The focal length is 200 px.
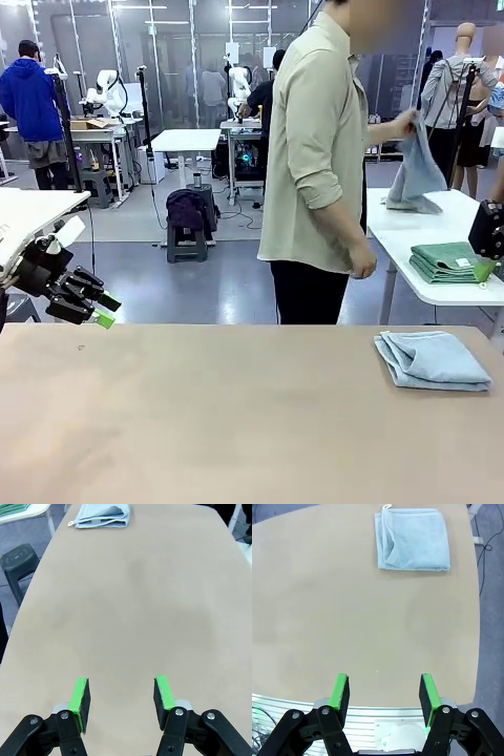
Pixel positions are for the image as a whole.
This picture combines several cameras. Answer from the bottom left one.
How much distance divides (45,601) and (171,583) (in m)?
0.288

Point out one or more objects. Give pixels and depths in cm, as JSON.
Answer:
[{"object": "dark stool", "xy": [21, 557], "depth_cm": 123.7}]

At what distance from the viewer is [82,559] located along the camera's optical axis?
49.6 centimetres

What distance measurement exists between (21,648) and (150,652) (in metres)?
0.252

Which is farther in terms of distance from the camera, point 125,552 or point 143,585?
point 125,552

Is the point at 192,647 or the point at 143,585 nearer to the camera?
the point at 192,647

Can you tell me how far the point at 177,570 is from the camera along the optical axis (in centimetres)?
47.5

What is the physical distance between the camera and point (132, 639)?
0.375 m

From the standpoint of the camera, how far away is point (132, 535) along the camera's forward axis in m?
0.556

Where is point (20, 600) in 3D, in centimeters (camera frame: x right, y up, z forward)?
(-80.6, 23.2, 140.1)

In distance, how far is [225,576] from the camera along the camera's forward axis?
47.0 centimetres

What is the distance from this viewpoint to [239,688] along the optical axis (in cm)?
32.1

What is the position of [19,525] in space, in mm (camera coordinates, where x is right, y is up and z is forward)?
(-1508, 1506, 2344)

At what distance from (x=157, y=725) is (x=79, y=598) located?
296mm

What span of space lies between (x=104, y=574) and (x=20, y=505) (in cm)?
63.8

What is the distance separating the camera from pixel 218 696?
316 mm

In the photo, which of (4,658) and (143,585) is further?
(143,585)

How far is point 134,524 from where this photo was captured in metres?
0.590
